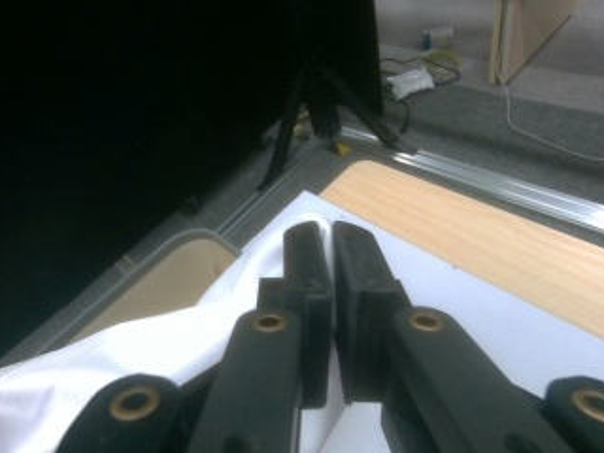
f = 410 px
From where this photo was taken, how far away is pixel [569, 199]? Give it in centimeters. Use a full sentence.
From the lens, pixel [569, 199] is about 115.0 centimeters away.

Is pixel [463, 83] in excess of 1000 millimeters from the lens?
yes

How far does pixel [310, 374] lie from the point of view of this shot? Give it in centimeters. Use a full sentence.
Along the camera's viewing axis, pixel [310, 374] is 8.0 centimeters out.

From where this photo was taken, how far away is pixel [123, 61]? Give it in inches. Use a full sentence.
Measured from the camera, pixel [123, 61] is 40.2 inches away.

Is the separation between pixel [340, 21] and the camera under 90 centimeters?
no

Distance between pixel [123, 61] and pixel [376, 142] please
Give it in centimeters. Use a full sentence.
Pixel [123, 61] and pixel [376, 142] are 88.7 centimeters apart.

